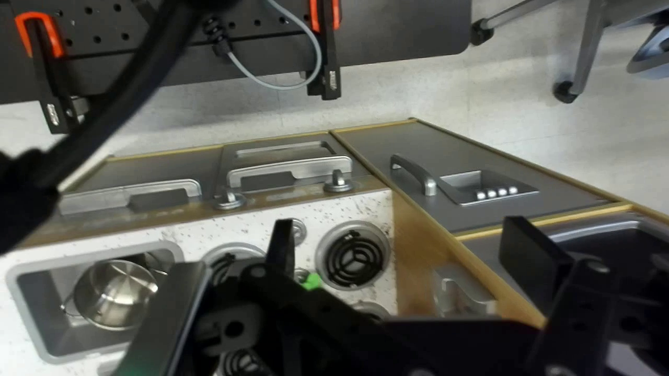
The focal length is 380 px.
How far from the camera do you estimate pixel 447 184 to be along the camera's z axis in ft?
2.087

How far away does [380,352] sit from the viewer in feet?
0.250

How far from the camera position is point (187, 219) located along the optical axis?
0.610 m

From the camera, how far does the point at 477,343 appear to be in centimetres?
8.7

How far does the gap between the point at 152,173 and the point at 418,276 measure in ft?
2.011

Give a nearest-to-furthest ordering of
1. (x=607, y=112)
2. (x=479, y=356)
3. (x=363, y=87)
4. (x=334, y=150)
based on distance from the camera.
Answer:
(x=479, y=356), (x=334, y=150), (x=363, y=87), (x=607, y=112)

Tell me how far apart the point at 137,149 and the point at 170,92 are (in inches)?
7.44

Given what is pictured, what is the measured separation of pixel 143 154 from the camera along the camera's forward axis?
1070 mm

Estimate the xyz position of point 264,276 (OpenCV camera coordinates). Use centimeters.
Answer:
(-2.0, 2.5, 11.0)

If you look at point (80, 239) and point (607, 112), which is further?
point (607, 112)

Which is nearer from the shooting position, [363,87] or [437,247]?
[437,247]

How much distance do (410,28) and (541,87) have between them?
3.351ft

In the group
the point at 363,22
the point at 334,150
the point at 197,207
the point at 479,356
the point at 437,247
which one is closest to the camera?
the point at 479,356

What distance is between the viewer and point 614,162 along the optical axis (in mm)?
1433

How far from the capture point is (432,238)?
534mm

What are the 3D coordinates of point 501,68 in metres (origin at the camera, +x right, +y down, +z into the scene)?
(0.532, -0.385, 1.222)

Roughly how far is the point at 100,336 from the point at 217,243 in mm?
271

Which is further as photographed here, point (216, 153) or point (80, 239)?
point (216, 153)

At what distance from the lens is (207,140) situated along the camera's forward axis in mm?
1101

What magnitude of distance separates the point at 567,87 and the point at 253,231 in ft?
3.849

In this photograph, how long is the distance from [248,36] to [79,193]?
0.476 meters

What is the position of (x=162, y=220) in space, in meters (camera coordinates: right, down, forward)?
(-0.273, 0.050, 0.610)

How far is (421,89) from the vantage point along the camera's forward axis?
1190 mm
